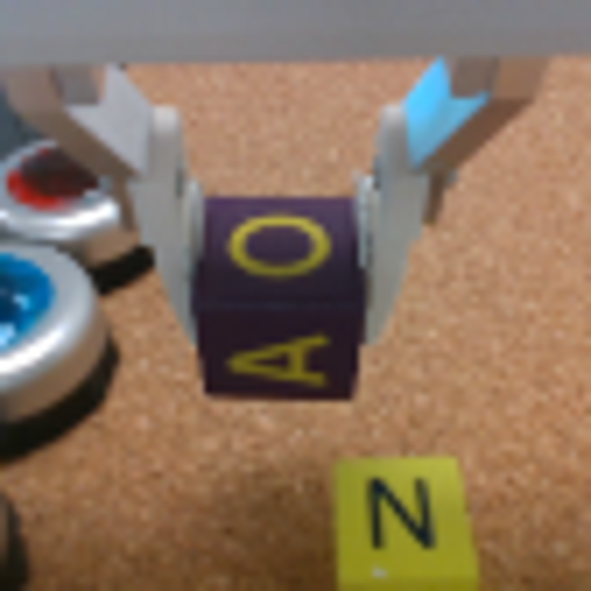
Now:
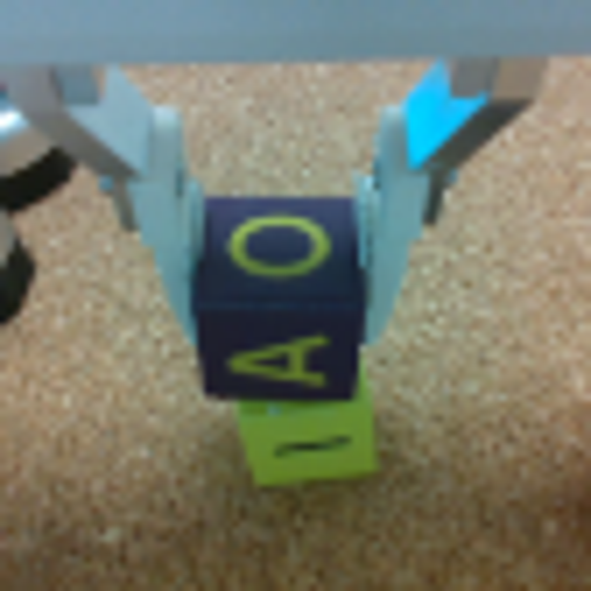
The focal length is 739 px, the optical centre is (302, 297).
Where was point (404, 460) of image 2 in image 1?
out of view
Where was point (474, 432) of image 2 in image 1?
out of view
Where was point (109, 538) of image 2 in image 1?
out of view
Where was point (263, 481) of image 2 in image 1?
out of view
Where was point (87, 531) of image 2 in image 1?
out of view
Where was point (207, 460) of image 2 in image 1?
out of view
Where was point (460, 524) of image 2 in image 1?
out of view
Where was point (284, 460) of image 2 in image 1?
out of view
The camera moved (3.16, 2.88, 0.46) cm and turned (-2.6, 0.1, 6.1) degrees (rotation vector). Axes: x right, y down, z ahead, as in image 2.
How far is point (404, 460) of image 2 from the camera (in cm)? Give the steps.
Match in image 1: out of view, so can't triangulate
Estimated depth ≈ 20.5 cm
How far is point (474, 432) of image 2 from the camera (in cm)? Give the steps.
Match in image 1: out of view, so can't triangulate
Estimated depth ≈ 20.8 cm
